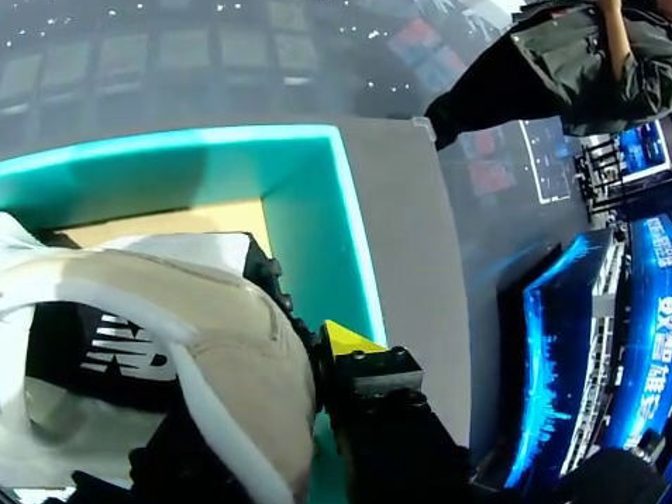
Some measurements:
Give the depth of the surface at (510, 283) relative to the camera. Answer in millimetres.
It's about 1861 millimetres away.
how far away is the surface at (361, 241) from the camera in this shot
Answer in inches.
It's about 6.3 inches away.
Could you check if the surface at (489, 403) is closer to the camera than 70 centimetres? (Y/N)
N
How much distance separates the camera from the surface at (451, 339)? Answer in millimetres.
About 405 millimetres.
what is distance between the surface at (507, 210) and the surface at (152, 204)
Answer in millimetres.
That's roughly 2232 millimetres.
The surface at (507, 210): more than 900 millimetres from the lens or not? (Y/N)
Y
